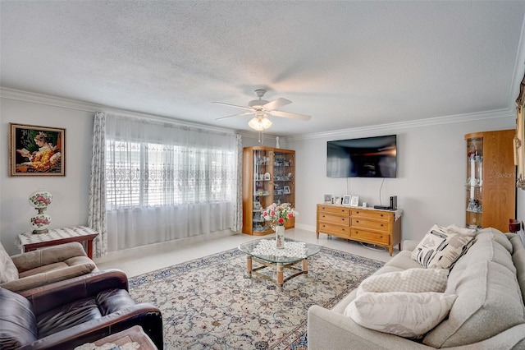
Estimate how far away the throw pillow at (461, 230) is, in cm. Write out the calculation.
Edge pixels: (445, 227), (476, 233)
True size ≈ 33.0 cm
Apparent size = √((476 − 445)² + (233 − 227)²) = 32 px
Focal length ≈ 250 px
Distance from the camera = focal length × true size / apparent size = 250 × 33.0 / 32 = 257.8 cm
